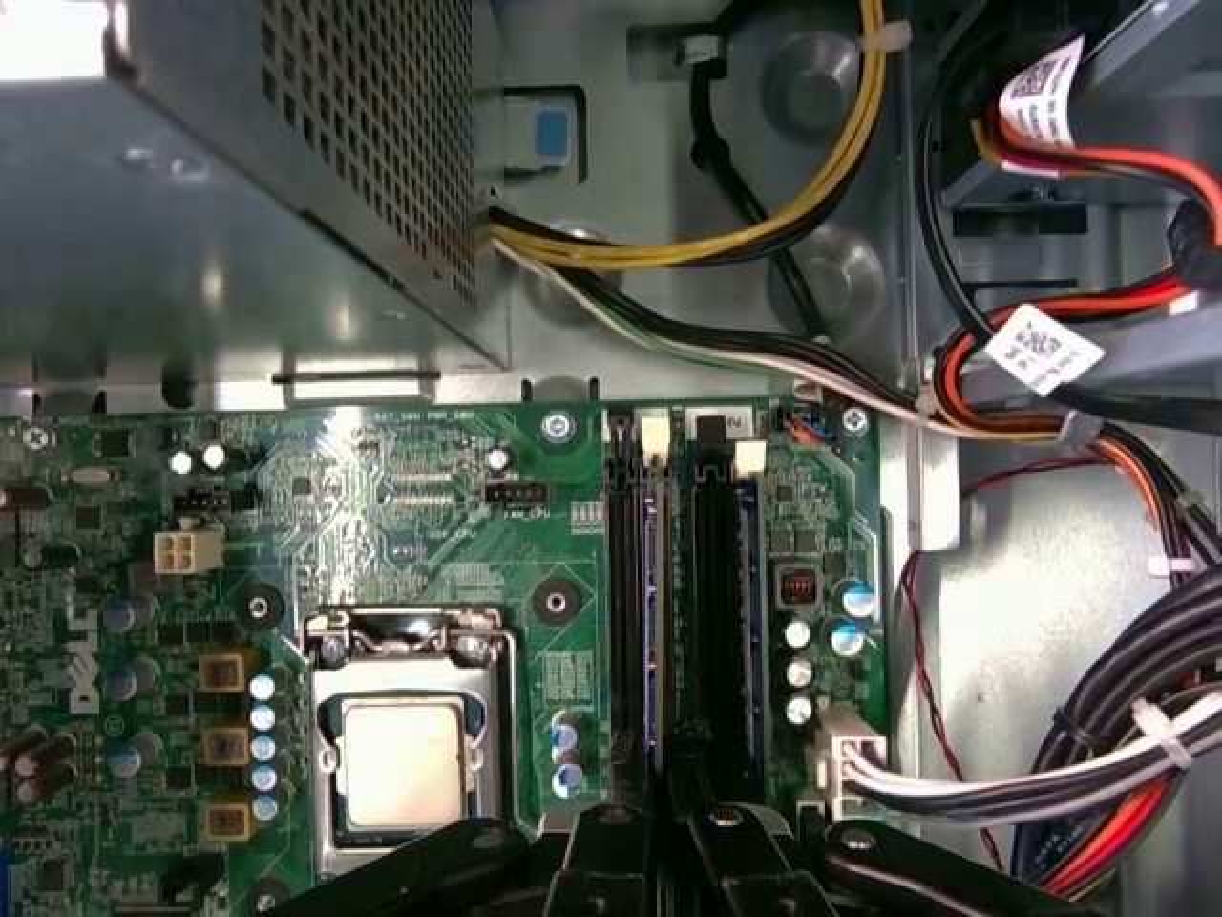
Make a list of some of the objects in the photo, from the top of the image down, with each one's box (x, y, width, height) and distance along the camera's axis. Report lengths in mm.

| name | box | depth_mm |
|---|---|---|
| yellow cable | [493, 0, 393, 269] | 145 |
| green motherboard | [0, 401, 888, 516] | 184 |
| thin red cable | [899, 457, 207, 416] | 192 |
| white power connector | [153, 529, 70, 46] | 180 |
| black cable bundle | [1012, 567, 210, 314] | 132 |
| white power connector | [810, 705, 78, 116] | 167 |

